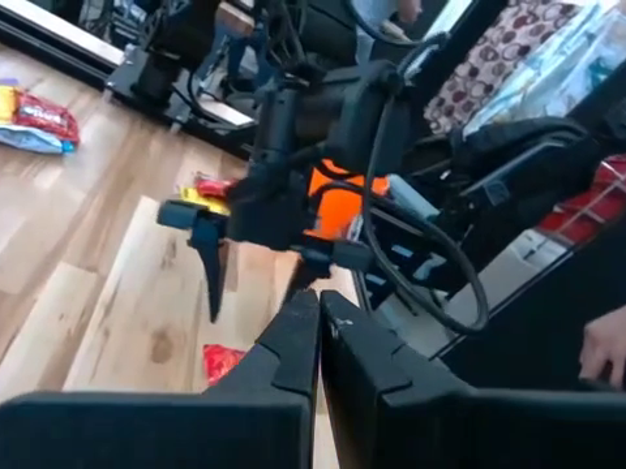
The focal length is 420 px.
**Question:** Tell me if the spot at (162,269) is farther away than the spot at (612,420). (Y/N)
**Answer:** Y

**Question:** Give the depth of the spot at (506,371) relative to the camera.
**Answer:** About 1.890 meters.

**Question:** What depth does the camera see the spot at (625,214) at?
**Answer:** Its depth is about 1.628 meters.

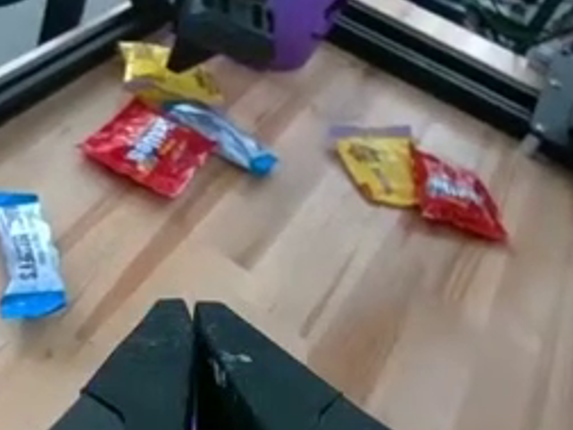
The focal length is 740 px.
**Question:** Tell me if the spot at (12,426) is farther away than the spot at (187,394). (Y/N)
**Answer:** Y

**Question:** Give the depth of the spot at (430,408) relative to the camera.
**Answer:** About 0.420 meters.

**Question:** What depth does the camera see the spot at (123,39) at?
**Answer:** Its depth is about 0.561 meters.

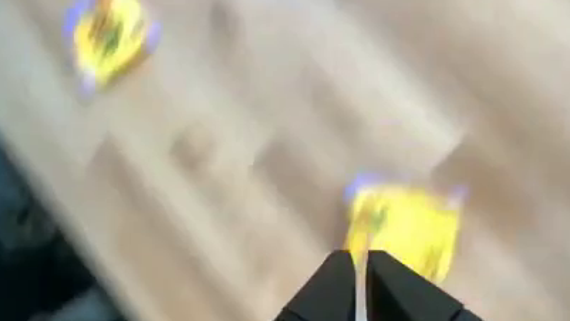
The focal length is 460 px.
**Question:** Tell me if the spot at (124,181) is farther away than the spot at (478,68). (Y/N)
**Answer:** Y

**Question:** Give the depth of the spot at (240,232) relative to the camera.
**Answer:** About 0.378 meters.

**Question:** What depth does the camera see the spot at (303,33) at?
**Answer:** Its depth is about 0.353 meters.

